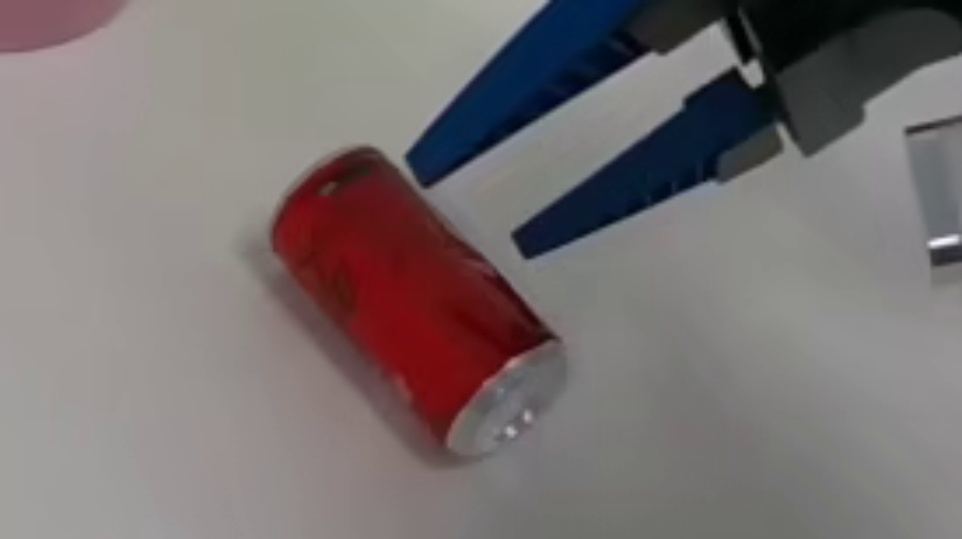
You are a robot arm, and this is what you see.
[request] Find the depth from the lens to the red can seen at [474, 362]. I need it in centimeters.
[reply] Roughly 43.6 centimeters
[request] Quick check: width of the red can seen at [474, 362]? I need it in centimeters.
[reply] Roughly 5.0 centimeters
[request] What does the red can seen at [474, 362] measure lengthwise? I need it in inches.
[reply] Roughly 4.4 inches
